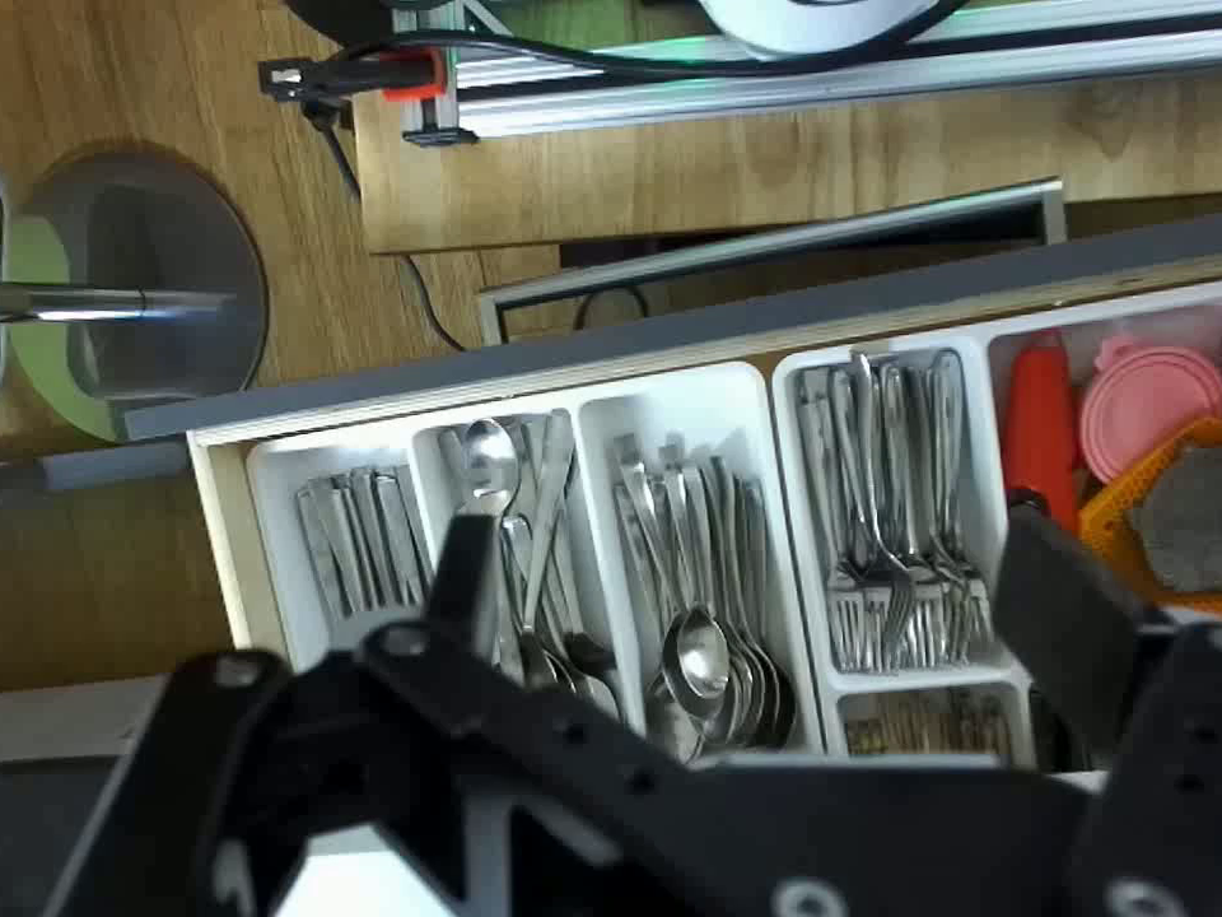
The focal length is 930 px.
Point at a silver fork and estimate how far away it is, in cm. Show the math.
Pixel: (859, 437)
Edge pixels: (849, 373), (897, 633)
Size in pixels = sqrt((897 - 849)^2 + (633 - 373)^2) = 264 px
Actual size: about 17.3 cm
Distance from the camera = focal length * actual size / size in pixels = 930 * 17.3 / 264 = 60.9 cm
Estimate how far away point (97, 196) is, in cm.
156.7
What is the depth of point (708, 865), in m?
0.073
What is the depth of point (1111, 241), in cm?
49.9
